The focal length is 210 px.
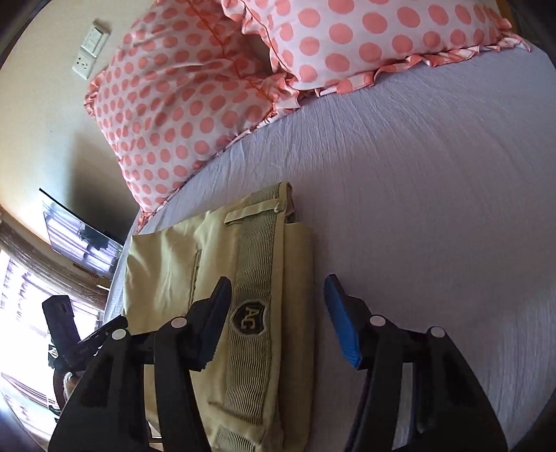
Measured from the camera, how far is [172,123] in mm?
331

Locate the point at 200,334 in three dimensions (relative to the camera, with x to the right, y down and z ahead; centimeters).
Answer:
(-3.0, 4.3, 7.3)

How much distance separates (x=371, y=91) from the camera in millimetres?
195

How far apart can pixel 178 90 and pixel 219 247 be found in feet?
1.10

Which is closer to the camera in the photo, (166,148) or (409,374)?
(409,374)

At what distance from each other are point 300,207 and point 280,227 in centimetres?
4.5

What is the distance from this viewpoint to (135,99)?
0.32 m

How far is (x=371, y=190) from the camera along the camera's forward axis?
143 mm

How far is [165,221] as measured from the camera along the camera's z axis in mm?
390

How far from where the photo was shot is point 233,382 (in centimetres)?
9.7

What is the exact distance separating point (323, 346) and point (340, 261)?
56 millimetres

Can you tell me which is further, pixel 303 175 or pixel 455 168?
pixel 303 175

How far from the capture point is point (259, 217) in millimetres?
160

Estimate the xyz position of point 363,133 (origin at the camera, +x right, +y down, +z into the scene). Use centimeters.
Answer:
(8.0, -8.6, 17.5)

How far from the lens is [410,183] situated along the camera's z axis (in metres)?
0.12

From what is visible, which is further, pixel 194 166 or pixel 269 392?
pixel 194 166

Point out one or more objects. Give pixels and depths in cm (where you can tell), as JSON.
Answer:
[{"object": "dark screen", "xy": [80, 240]}, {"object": "ribbed waistband", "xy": [253, 278], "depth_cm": 13.1}, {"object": "dark shield badge", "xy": [248, 318], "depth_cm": 11.7}, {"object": "wall outlet plate", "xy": [90, 48]}]

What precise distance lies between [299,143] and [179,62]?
0.981ft
